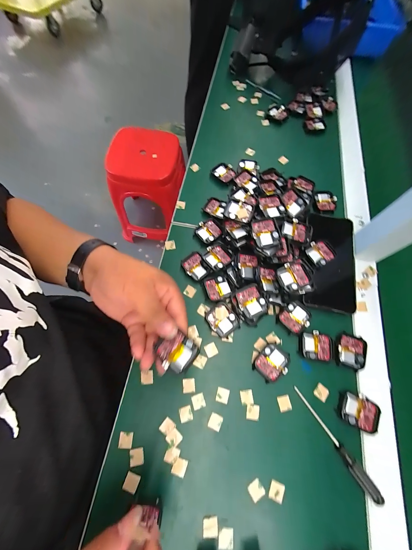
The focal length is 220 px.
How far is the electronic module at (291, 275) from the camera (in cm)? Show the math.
Opposite edges: (277, 277), (310, 277)
Real size ≈ 4.7 cm
Size in pixels = 310 - 277 = 33 px
Distance from the camera = focal length * real size / size in pixels = 220 * 4.7 / 33 = 31.3 cm
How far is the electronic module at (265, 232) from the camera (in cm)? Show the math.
Opposite edges: (265, 219), (265, 248)
Real size ≈ 4.1 cm
Size in pixels = 248 - 219 = 29 px
Distance from the camera = focal length * real size / size in pixels = 220 * 4.1 / 29 = 31.1 cm
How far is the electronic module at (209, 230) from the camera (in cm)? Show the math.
Opposite edges: (198, 238), (217, 222)
Real size ≈ 4.1 cm
Size in pixels = sqrt((217 - 198)^2 + (238 - 222)^2) = 25 px
Distance from the camera = focal length * real size / size in pixels = 220 * 4.1 / 25 = 36.1 cm
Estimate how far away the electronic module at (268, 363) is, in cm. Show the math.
Opposite edges: (261, 350), (285, 374)
Real size ≈ 4.6 cm
Size in pixels = sqrt((285 - 261)^2 + (374 - 350)^2) = 34 px
Distance from the camera = focal length * real size / size in pixels = 220 * 4.6 / 34 = 29.8 cm
